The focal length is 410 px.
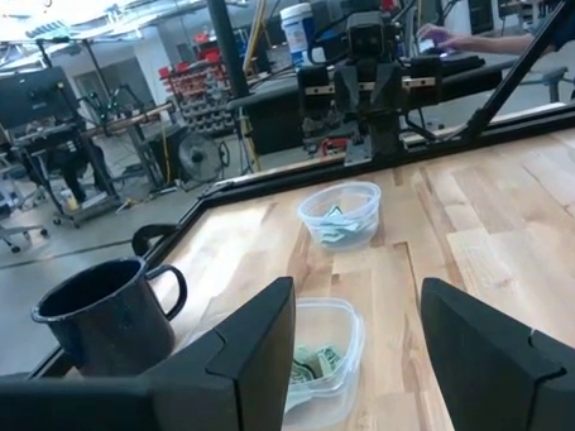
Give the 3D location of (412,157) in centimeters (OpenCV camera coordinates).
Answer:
(20.8, -9.7, 66.7)

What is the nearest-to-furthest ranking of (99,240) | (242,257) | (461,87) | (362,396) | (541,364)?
(541,364) → (362,396) → (242,257) → (461,87) → (99,240)

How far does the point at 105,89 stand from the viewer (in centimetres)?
425.6

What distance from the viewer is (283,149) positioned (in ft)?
3.682

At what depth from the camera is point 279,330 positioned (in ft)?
0.274

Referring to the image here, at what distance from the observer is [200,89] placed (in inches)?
185.05

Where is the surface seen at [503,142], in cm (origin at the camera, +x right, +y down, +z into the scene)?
(34.5, -11.7, 62.7)

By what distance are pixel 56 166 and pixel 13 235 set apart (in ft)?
2.381

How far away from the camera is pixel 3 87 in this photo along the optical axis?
3510mm

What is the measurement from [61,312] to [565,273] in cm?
45.2

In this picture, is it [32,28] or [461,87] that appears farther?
[32,28]

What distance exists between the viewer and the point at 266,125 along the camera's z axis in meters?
1.107

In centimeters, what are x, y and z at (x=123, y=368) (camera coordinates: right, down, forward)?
(-14.4, 13.5, 37.0)

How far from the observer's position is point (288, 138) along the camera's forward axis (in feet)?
3.670

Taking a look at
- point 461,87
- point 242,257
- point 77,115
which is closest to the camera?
point 242,257

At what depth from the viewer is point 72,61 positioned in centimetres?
426.4

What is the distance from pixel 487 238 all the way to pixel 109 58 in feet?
15.522

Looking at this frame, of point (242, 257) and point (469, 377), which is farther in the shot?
point (242, 257)

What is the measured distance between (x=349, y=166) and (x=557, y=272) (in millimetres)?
419

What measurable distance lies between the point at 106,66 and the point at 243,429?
493.2 cm

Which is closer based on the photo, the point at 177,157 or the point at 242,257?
the point at 242,257

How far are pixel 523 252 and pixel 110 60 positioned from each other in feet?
15.659

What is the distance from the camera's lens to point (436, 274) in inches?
15.06
